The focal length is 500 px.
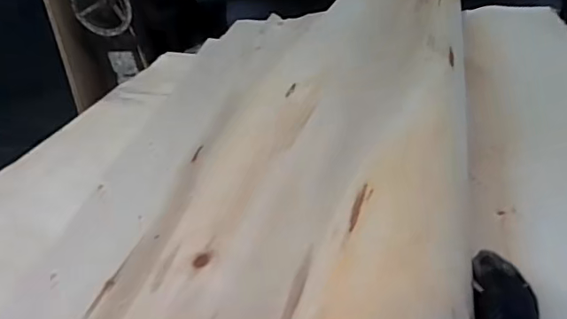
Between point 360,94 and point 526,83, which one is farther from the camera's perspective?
point 526,83

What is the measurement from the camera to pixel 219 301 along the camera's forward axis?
476 millimetres

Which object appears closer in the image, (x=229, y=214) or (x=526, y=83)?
(x=229, y=214)

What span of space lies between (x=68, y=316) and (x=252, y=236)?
0.247 meters

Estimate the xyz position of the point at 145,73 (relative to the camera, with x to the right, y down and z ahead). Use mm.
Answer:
(-323, -207, 1217)

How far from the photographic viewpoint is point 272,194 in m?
0.568

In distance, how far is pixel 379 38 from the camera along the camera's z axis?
0.796 m

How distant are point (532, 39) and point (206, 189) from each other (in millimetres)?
776

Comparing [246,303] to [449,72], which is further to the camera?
[449,72]

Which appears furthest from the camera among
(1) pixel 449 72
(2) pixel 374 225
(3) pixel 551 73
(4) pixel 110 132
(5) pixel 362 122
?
(4) pixel 110 132

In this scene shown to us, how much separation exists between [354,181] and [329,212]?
49 millimetres

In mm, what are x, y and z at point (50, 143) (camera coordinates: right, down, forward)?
(-443, -32, 1011)

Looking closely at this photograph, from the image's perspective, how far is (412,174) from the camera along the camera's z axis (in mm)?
544

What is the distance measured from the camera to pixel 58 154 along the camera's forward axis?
0.992 metres

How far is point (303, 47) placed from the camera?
0.818 metres

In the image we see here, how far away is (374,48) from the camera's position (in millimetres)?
769

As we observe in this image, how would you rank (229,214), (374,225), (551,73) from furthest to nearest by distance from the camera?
(551,73)
(229,214)
(374,225)

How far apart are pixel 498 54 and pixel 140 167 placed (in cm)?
72.9

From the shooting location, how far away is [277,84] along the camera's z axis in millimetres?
751

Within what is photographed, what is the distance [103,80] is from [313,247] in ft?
3.777

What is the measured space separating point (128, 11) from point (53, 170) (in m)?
0.498

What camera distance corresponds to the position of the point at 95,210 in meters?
0.781

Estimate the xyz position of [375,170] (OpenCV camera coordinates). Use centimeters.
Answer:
(10.2, 1.2, 55.0)
